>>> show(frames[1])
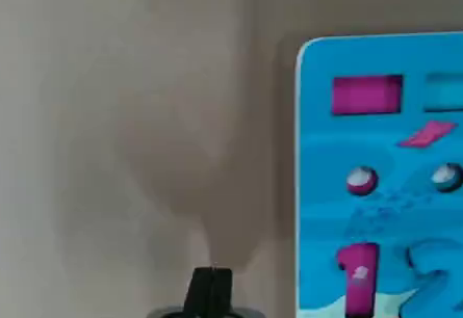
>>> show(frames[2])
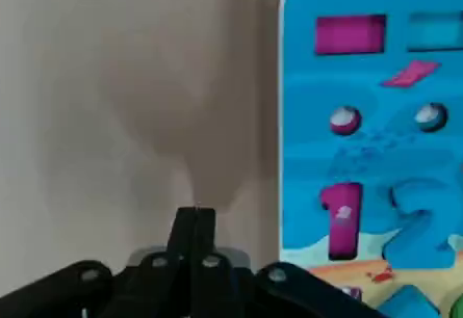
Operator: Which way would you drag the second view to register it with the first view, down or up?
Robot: down
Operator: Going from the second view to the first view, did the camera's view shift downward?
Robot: no
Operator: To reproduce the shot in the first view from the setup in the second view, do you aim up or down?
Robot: up
